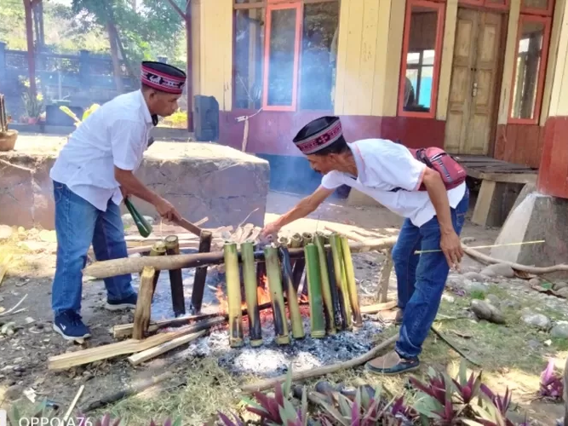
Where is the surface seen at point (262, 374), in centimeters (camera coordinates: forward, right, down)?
(291, -13, 98)

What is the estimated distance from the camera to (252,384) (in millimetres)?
2694

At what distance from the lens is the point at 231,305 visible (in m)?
3.19

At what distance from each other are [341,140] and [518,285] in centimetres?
342

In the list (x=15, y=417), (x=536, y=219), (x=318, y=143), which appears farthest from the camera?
(x=536, y=219)

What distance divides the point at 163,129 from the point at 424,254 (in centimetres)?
1254

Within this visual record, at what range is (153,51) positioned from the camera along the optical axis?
30.0 metres

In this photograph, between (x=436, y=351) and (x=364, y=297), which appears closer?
(x=436, y=351)

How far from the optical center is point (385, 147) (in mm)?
2678

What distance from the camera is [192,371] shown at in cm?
289

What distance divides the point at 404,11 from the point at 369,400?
24.4 feet

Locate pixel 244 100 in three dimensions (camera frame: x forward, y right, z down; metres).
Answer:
(10.31, -0.85, -2.43)

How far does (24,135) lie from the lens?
7981 mm

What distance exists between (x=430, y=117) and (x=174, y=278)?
680 cm

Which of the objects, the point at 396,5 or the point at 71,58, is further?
the point at 71,58

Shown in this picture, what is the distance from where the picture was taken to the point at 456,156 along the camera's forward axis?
904 cm

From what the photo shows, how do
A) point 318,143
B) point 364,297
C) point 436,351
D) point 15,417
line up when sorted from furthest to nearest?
point 364,297
point 436,351
point 318,143
point 15,417

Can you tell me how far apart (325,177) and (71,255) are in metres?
1.75

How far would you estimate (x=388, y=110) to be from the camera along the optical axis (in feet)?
27.8

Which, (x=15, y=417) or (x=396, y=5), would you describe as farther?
(x=396, y=5)

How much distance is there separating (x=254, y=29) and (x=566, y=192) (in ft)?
22.9

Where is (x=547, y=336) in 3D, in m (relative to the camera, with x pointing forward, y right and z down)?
(3.78, 2.08, 0.97)

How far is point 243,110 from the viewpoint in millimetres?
10211
